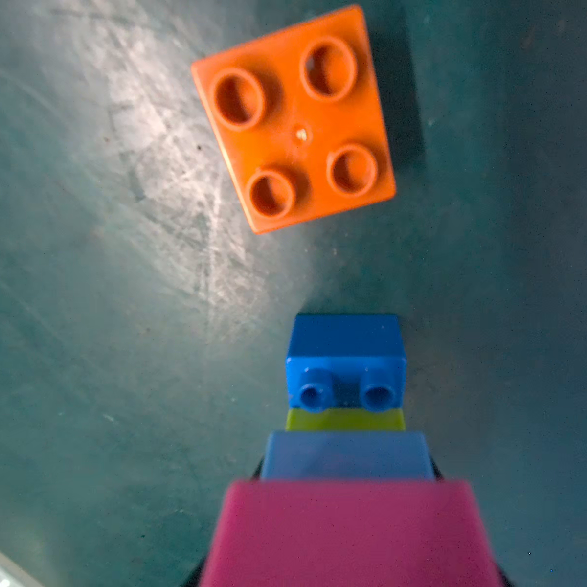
What's the approach-axis offset to the orange brick at pixel <288, 90> from the fingertips? In inches, please. Return JSON. -> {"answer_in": 0.4}
does the tool need to go right to center on the orange brick at pixel <288, 90>
Return JSON. -> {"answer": false}
How much distance separates the camera from the lime green brick at pixel <340, 418>? In inches, please. Return JSON. -> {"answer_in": 3.4}
In the gripper's own frame, what's the up/down move from the current aim to the lime green brick at pixel <340, 418>? In inches, please. Return JSON. Positive means down. -> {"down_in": -0.8}
In the wrist-mounted camera's frame, is an up or a down shift needed to point at the orange brick at pixel <288, 90>? Return JSON. -> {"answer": "up"}
